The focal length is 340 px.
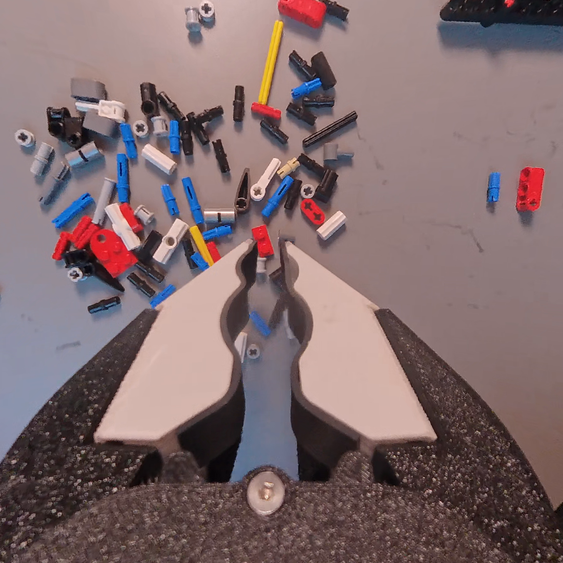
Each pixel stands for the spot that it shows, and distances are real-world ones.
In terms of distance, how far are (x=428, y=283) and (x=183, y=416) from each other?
0.167 m

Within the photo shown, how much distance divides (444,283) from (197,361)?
0.537 feet

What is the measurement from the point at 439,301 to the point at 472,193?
0.208 feet

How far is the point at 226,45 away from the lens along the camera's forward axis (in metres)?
0.168

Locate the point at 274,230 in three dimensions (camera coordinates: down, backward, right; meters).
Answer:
(-0.028, -0.184, -0.004)

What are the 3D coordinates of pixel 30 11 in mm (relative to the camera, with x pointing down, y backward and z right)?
(-130, -159, -121)

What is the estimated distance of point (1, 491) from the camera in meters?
0.055

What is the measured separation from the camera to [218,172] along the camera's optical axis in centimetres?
17.7

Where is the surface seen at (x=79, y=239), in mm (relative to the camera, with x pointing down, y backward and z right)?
(-22, -172, -105)

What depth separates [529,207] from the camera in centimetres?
18.5

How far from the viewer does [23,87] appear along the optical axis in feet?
0.535

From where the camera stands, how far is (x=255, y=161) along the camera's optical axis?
178 millimetres

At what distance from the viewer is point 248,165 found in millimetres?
178

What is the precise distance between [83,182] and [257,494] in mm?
176

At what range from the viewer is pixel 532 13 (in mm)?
167

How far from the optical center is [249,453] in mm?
201

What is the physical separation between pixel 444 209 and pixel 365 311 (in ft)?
0.407

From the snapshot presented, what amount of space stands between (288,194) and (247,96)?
0.054 meters
